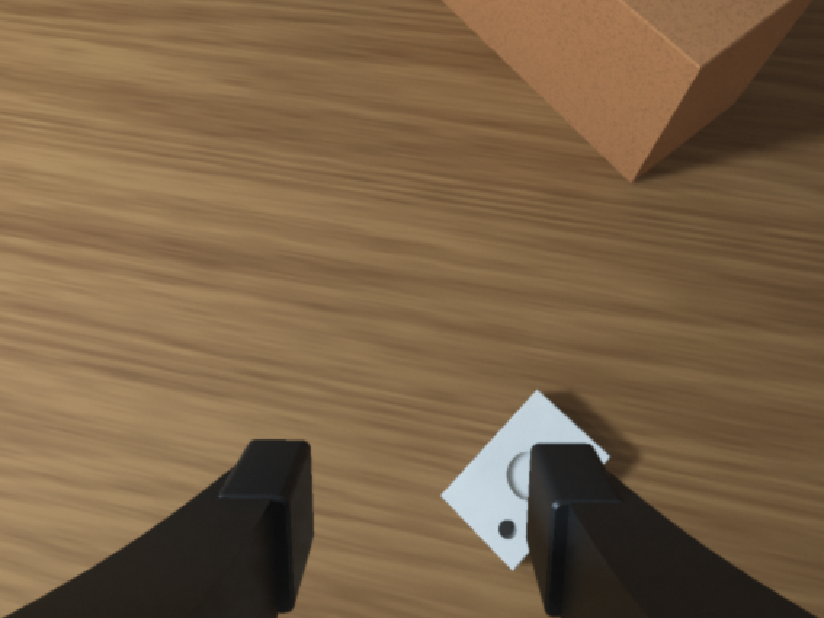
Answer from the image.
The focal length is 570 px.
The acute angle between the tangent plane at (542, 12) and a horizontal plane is 90 deg.
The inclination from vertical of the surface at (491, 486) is 90 deg.
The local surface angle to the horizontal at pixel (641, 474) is 0 deg.
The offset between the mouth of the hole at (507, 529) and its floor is 15 mm.
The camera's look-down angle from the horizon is 74 deg.
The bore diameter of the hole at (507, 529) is 9 mm.
